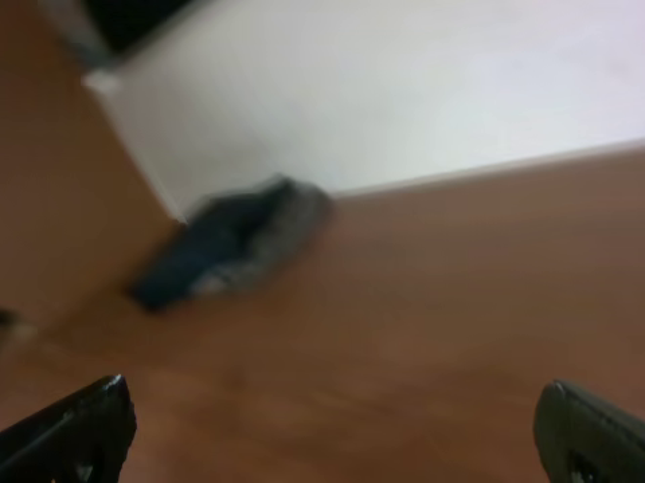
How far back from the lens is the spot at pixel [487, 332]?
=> Its depth is about 34.9 cm.
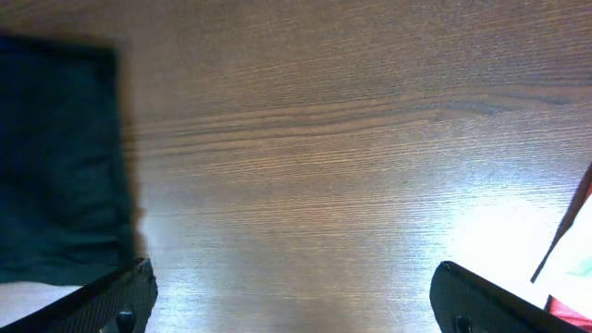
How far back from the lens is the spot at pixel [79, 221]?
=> Its depth is about 36.6 cm.
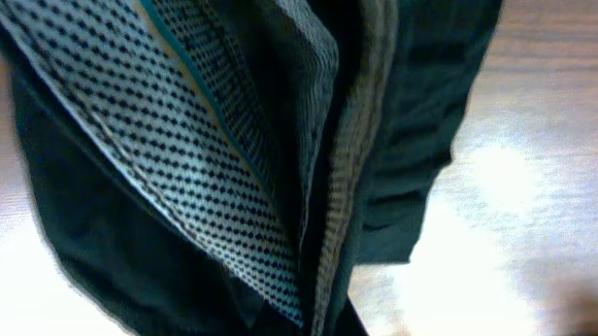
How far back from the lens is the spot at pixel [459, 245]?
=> Its depth is about 29.3 cm.
